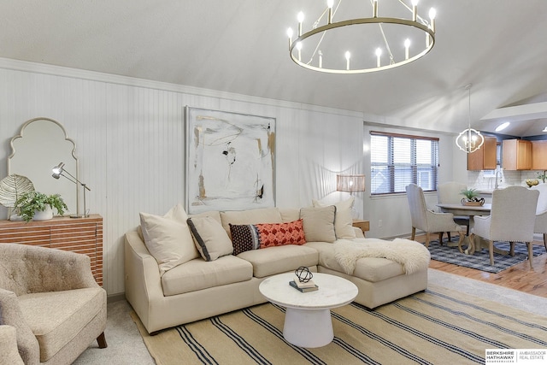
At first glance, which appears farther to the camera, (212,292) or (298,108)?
(298,108)

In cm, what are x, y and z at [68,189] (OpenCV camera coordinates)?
(-195, 6, 314)

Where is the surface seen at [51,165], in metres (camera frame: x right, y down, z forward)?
(-2.04, -0.16, 3.05)

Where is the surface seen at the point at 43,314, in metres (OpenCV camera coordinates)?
(-1.34, 0.77, 1.93)

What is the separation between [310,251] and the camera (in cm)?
365

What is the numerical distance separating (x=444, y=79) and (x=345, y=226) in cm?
278

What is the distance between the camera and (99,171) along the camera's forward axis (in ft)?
10.8

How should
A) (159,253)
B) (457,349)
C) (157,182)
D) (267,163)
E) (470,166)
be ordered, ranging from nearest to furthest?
(457,349) → (159,253) → (157,182) → (267,163) → (470,166)

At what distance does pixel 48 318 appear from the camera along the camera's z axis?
1887 mm

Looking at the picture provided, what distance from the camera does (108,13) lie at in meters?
2.64

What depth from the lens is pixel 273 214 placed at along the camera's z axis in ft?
13.6

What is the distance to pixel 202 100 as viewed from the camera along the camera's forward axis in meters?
3.91

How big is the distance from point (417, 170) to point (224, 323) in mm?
5441

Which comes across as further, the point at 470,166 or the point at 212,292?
the point at 470,166

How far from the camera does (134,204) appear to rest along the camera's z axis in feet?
11.5

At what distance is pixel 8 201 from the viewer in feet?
9.13

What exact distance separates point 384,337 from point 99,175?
9.79 ft

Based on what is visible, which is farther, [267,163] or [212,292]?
[267,163]

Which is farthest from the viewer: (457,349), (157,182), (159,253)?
(157,182)

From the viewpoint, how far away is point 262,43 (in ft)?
11.2

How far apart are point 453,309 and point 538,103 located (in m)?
5.17

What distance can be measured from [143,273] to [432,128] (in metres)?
6.11

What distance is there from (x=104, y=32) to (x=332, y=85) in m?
2.79
